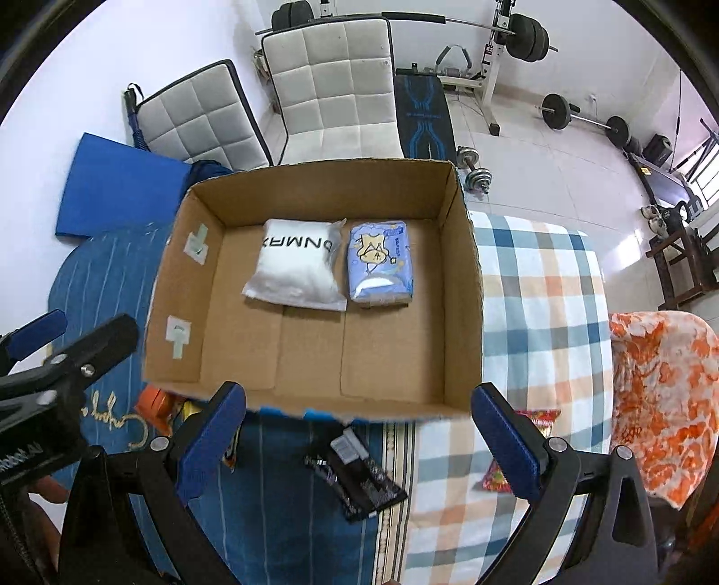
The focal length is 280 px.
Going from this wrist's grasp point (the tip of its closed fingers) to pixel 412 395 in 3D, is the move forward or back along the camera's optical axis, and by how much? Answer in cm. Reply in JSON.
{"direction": "forward", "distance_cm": 20.2}

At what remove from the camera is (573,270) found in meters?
0.358

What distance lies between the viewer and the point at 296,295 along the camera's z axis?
13.55 inches

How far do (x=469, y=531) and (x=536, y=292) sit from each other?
0.368 meters

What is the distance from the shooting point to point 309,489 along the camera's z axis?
1.020 ft

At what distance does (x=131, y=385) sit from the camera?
0.349m

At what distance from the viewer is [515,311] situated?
35.0cm

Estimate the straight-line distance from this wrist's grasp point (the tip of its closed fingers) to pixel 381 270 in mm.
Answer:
227

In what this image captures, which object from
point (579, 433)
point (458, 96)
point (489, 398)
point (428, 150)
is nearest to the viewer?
point (489, 398)

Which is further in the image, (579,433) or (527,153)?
(527,153)

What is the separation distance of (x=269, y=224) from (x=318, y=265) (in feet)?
0.330

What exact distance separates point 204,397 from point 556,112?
2.528 meters

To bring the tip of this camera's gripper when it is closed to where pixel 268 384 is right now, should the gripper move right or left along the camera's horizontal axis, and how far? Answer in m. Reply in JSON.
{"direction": "left", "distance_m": 0.123}

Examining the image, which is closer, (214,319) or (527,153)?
(214,319)

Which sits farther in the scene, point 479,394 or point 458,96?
point 458,96

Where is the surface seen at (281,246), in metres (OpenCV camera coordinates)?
(-0.100, -0.078, 0.339)

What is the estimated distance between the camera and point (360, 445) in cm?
31.7

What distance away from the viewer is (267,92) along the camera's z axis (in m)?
1.514

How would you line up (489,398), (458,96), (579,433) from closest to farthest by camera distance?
(489,398) < (579,433) < (458,96)

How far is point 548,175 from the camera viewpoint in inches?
51.25

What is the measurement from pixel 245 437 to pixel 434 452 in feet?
0.848

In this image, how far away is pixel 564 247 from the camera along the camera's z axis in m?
0.371

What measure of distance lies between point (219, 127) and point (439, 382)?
962 mm

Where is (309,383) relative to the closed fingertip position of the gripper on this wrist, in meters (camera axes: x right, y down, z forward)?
(-0.066, 0.062, 0.220)

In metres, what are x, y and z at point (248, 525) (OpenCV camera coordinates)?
(-0.165, 0.325, 0.293)

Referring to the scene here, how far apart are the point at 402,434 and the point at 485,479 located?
141mm

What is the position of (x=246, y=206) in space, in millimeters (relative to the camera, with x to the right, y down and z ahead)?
(-169, -152, 370)
